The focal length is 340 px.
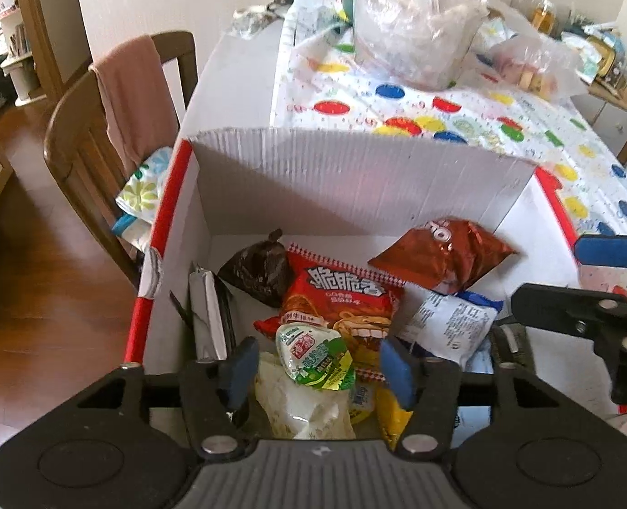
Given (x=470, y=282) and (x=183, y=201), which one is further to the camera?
(x=470, y=282)

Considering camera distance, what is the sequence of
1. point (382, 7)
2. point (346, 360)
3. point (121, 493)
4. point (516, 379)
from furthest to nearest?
point (382, 7) > point (346, 360) > point (516, 379) > point (121, 493)

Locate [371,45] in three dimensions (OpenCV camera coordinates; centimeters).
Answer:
(8.8, -32.8, 45.9)

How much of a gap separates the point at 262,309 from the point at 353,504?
0.222 meters

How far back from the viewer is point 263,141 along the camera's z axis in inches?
8.81

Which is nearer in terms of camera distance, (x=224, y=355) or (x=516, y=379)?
(x=516, y=379)

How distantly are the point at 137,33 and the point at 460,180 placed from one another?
0.999m

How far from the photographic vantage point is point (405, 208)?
281 millimetres

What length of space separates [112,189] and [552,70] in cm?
90.5

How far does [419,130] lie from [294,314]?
330 mm

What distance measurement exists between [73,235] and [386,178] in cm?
142.8

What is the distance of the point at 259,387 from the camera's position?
0.182m

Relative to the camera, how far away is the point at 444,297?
0.833 feet

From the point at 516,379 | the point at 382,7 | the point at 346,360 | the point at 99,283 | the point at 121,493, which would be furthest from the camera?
the point at 99,283

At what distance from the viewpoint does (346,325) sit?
205 millimetres

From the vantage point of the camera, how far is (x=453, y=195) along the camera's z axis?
0.268 metres

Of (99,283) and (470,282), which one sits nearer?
(470,282)

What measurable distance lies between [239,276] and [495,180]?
0.221m

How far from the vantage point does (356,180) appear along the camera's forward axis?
25.6 cm

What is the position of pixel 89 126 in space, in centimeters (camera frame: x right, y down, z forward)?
(-38.7, -22.3, 46.7)

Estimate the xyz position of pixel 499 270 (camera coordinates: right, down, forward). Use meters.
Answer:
(0.179, 0.015, 0.294)

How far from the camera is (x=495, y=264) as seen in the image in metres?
0.243

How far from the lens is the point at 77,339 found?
0.957 m
